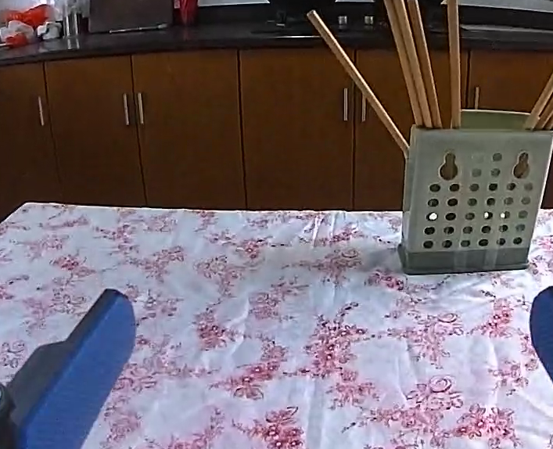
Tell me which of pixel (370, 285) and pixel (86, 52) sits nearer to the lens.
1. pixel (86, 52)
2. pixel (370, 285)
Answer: 2
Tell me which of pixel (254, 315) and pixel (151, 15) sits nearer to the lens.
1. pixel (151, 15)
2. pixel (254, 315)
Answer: 2
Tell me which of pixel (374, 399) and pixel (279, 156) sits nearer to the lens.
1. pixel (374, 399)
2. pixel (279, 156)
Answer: 1
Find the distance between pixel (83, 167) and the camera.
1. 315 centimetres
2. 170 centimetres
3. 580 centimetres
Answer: 2
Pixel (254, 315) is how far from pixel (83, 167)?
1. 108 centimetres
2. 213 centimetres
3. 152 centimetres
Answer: 3
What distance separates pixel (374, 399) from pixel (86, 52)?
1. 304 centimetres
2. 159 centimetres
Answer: 2
